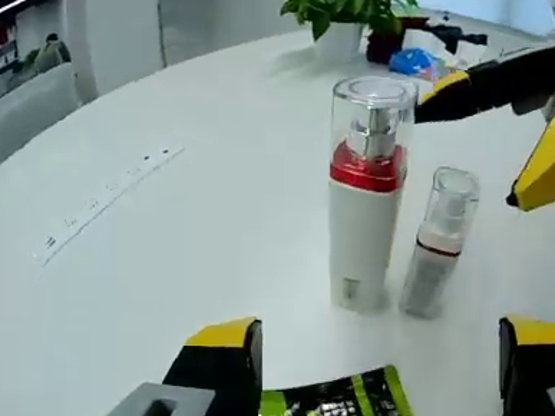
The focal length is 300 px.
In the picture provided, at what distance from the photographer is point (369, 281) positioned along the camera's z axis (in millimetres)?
192

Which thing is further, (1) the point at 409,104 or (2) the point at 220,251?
(2) the point at 220,251

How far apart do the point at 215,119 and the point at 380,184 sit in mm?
442

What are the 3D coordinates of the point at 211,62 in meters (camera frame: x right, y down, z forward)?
(-0.251, -0.472, 0.927)

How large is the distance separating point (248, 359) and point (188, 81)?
81.4 cm

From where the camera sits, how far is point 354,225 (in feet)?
0.537

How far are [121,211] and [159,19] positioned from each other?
3.309 meters

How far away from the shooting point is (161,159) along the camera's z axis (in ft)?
1.429

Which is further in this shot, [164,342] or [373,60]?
[373,60]

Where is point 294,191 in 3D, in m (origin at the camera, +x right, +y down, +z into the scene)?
(0.020, -0.019, 0.347)

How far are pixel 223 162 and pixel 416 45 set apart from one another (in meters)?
0.636

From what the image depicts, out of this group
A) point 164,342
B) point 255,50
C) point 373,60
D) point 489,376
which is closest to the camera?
point 489,376

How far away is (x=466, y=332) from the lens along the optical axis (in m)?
0.186

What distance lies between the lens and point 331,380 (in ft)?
0.577

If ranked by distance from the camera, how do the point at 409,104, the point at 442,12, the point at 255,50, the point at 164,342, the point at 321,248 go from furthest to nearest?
1. the point at 442,12
2. the point at 255,50
3. the point at 321,248
4. the point at 164,342
5. the point at 409,104

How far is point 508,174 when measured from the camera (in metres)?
0.329

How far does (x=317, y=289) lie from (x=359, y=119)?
15.6 cm

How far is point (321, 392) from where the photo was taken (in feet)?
0.562

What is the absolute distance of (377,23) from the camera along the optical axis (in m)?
0.711

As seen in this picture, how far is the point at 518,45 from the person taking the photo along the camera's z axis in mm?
1275

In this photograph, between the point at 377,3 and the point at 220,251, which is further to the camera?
the point at 377,3

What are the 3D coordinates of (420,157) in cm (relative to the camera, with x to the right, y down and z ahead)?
(19.6, -7.1, 38.0)

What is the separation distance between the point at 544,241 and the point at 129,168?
558 mm
